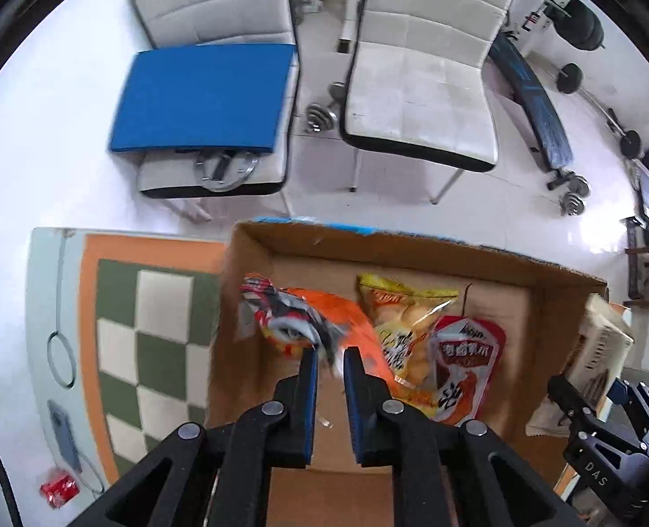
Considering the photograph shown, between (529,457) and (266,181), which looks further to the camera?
(266,181)

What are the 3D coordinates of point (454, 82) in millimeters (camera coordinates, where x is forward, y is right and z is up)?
(585, 368, 530)

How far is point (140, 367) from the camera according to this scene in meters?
0.257

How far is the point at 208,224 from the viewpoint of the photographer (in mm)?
942

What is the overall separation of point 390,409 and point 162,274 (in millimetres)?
283

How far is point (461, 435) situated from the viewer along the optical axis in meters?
0.055

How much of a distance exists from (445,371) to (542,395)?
134 mm

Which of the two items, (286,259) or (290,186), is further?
(290,186)

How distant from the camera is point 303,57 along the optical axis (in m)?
1.031

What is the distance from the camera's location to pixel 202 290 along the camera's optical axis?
0.262 metres

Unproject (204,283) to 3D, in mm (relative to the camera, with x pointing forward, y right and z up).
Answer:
(263, -124, -19)

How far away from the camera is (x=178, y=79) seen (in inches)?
18.06

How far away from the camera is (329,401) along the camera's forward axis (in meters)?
0.242

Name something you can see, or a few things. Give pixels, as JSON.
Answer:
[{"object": "orange bag", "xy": [319, 315]}, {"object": "cardboard box", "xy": [412, 257]}]

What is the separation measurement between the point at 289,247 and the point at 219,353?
99 millimetres

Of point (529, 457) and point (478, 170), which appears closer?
point (529, 457)

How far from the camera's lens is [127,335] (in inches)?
10.26

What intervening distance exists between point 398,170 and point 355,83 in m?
0.459
